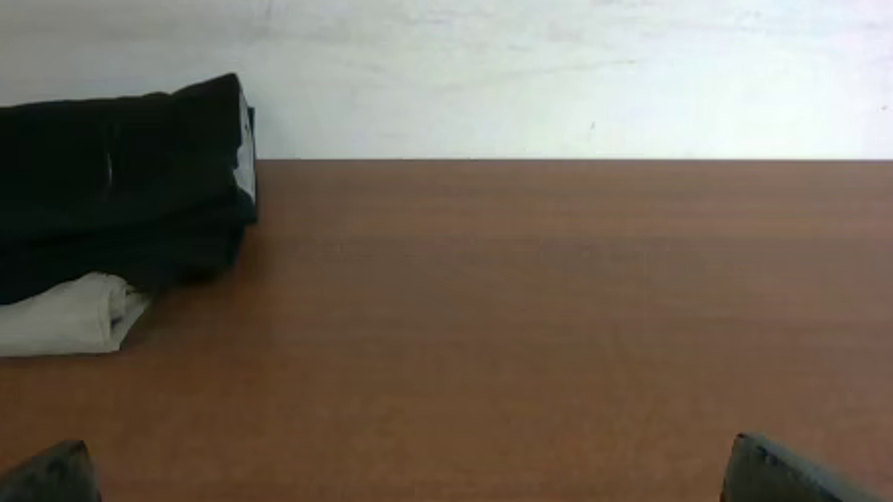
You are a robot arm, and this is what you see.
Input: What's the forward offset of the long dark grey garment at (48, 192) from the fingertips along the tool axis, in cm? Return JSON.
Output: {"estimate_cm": 34.3}
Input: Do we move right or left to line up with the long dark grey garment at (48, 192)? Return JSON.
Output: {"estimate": "left"}
